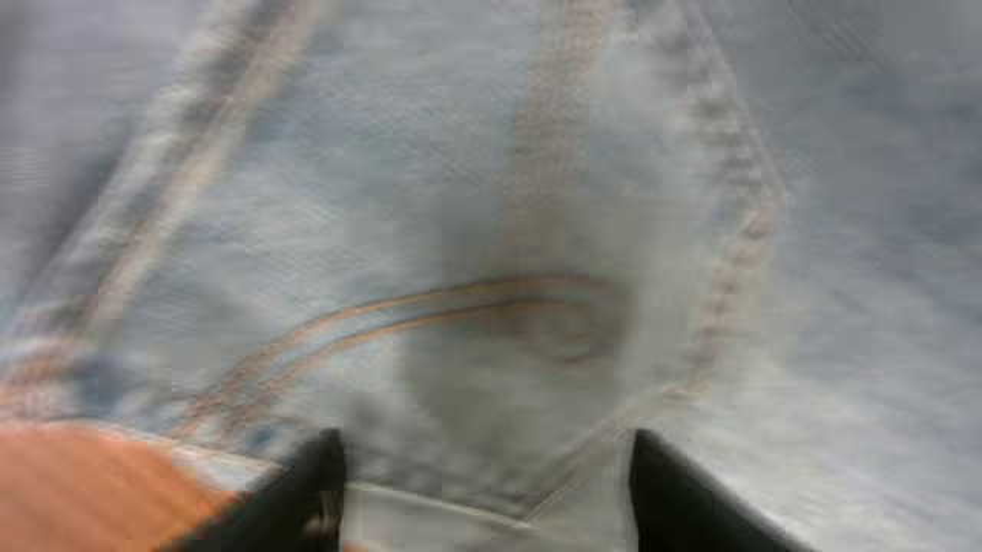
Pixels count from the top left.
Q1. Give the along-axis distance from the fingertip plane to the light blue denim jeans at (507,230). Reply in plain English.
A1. The approach depth from the fingertips to the light blue denim jeans at (507,230) is about 5.2 cm.

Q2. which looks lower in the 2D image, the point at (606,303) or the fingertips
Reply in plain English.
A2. In the 2D image, the fingertips appear lower than the point at (606,303).

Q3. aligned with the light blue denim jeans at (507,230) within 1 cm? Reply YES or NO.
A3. NO

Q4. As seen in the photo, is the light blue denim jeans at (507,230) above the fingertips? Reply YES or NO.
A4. YES.

